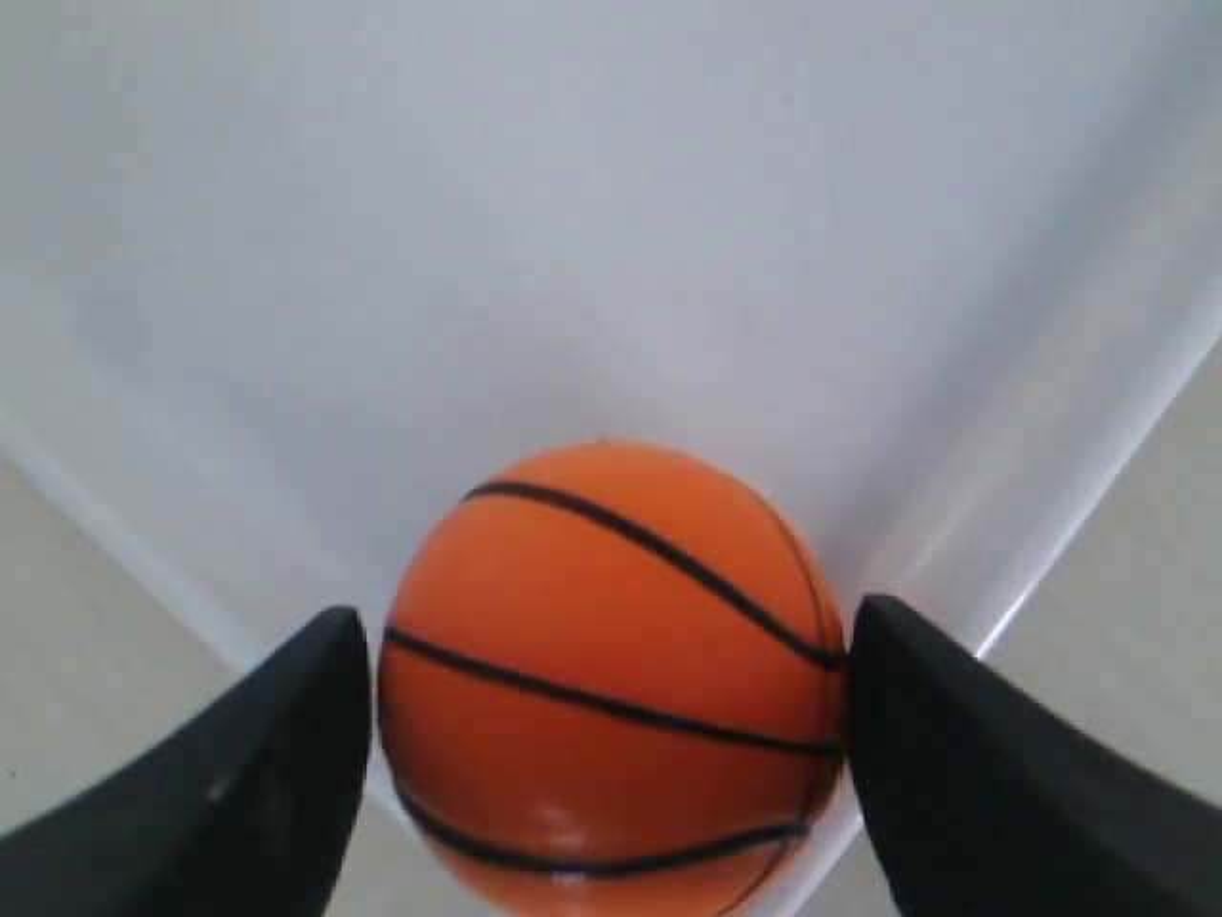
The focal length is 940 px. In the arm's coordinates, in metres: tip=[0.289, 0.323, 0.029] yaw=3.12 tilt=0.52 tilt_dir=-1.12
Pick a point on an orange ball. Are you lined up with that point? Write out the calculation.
Orange ball: at (606, 572)
Where the gripper would land: (620, 684)
Error right in the image: about 0.003 m
Error up in the image: about 0.015 m
Image right, in the arm's axes = (cos(yaw), sin(yaw)) = (cos(3.12), sin(3.12)) = (-1.000, 0.022)
Image up, in the arm's axes = (-sin(yaw), cos(yaw)) = (-0.022, -1.000)
Move = error right * image right + error up * image up = 0.003 * (-1.000, 0.022) + 0.015 * (-0.022, -1.000) = (-0.003, -0.015) m
New position = tip + move = (0.289, 0.323) + (-0.003, -0.015) = (0.286, 0.308) m
Distance to move = sqrt((-0.003)^2 + (-0.015)^2) = 0.015 m
Lined up (within 0.02 m)? 0.015 < 0.02, so yes
